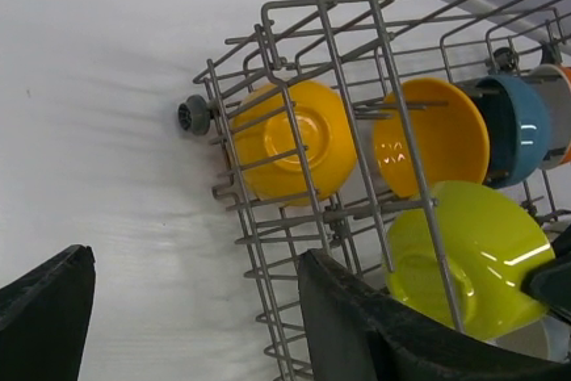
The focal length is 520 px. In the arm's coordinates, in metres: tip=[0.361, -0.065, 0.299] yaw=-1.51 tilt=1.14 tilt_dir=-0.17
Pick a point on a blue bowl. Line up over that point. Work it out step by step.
Blue bowl: pixel (516, 114)
Spot straight below the gripper: (47, 283)
Gap right in the image: about 0.388 m
Gap up in the image: about 0.153 m
Image right, in the arm's axes = (cos(yaw), sin(yaw)) = (cos(-1.51), sin(-1.51)) = (0.061, -0.998)
Image up, in the arm's axes = (-sin(yaw), cos(yaw)) = (0.998, 0.061)
Move = gap right * image right + gap up * image up = 0.388 * (0.061, -0.998) + 0.153 * (0.998, 0.061) = (0.176, -0.378) m
New position = tip + move = (0.361, -0.065) + (0.176, -0.378) = (0.537, -0.443) m
Length of the move = sqrt(0.176^2 + (-0.378)^2) = 0.417 m
Lined up before moving (within 0.02 m)? 0.417 >= 0.02, so no
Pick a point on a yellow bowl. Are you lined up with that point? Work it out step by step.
Yellow bowl: pixel (320, 112)
Spot straight below the gripper: (47, 283)
Gap right in the image: about 0.171 m
Gap up in the image: about 0.124 m
Image right, in the arm's axes = (cos(yaw), sin(yaw)) = (cos(-1.51), sin(-1.51)) = (0.061, -0.998)
Image up, in the arm's axes = (-sin(yaw), cos(yaw)) = (0.998, 0.061)
Move = gap right * image right + gap up * image up = 0.171 * (0.061, -0.998) + 0.124 * (0.998, 0.061) = (0.134, -0.163) m
New position = tip + move = (0.361, -0.065) + (0.134, -0.163) = (0.495, -0.228) m
Length of the move = sqrt(0.134^2 + (-0.163)^2) = 0.211 m
Lined up (within 0.02 m)? 0.211 >= 0.02, so no
